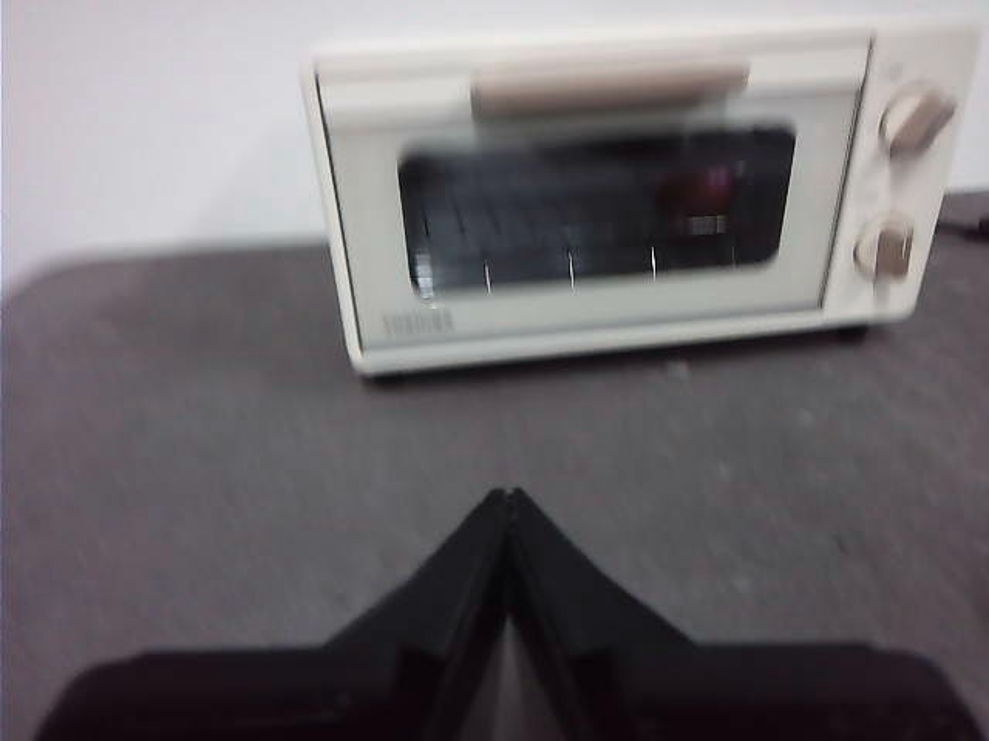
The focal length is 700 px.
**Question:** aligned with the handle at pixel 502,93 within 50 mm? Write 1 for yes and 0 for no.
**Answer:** 0

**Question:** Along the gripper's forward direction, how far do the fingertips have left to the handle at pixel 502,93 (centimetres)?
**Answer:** 26 cm.

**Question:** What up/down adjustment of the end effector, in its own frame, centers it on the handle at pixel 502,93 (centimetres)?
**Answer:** Up: 8 cm.

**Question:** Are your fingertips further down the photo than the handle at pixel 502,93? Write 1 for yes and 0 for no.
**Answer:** 1.

